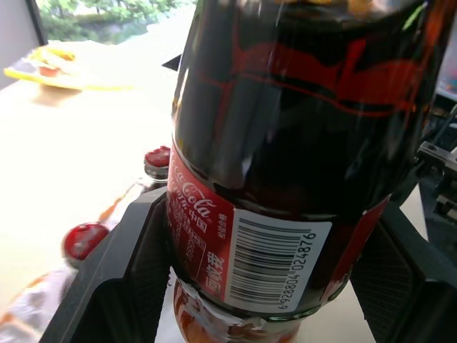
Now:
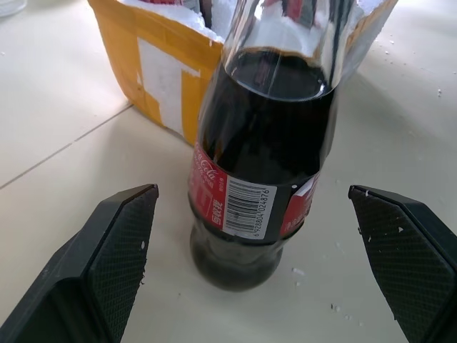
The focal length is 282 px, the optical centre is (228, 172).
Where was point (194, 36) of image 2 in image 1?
out of view
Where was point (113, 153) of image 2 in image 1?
out of view
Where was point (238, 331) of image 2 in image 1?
out of view
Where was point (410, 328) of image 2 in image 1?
on the gripper
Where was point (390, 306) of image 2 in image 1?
on the gripper
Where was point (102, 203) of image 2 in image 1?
on the gripper
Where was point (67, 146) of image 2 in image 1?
out of view
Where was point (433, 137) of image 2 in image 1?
out of view
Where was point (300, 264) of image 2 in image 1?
out of view
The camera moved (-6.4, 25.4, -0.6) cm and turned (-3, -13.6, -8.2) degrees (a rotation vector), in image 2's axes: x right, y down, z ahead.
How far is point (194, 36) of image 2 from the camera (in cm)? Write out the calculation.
Match in image 1: out of view, so can't triangulate
Depth ~ 14.7 cm
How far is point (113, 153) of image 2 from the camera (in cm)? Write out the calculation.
Match in image 1: out of view, so can't triangulate
Depth ~ 22.3 cm
